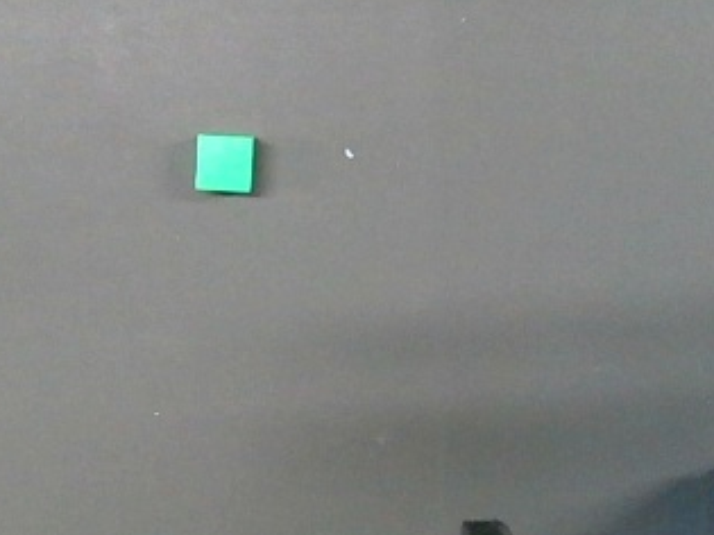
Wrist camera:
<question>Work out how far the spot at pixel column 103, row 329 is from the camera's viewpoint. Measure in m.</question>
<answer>The camera is 0.600 meters from the spot at pixel column 103, row 329.</answer>
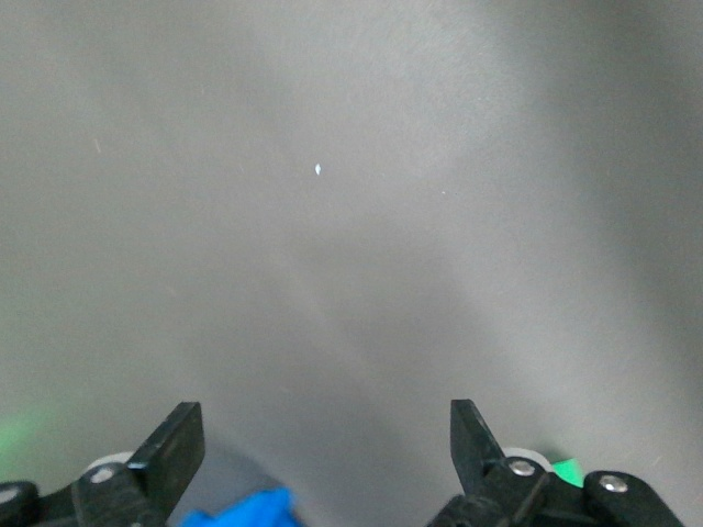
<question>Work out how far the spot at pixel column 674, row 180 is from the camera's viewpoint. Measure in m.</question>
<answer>The camera is 0.341 meters from the spot at pixel column 674, row 180.</answer>
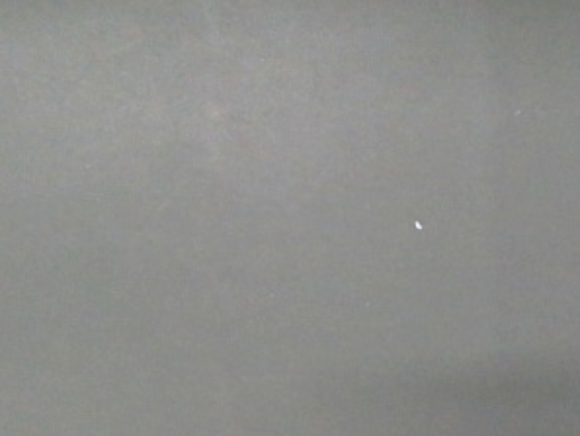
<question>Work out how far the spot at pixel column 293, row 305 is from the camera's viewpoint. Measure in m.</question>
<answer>The camera is 0.610 meters from the spot at pixel column 293, row 305.</answer>
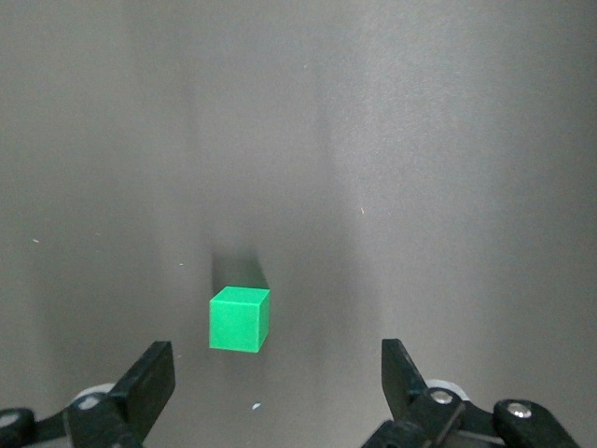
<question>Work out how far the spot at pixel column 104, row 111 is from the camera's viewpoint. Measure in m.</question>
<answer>The camera is 0.275 meters from the spot at pixel column 104, row 111.</answer>
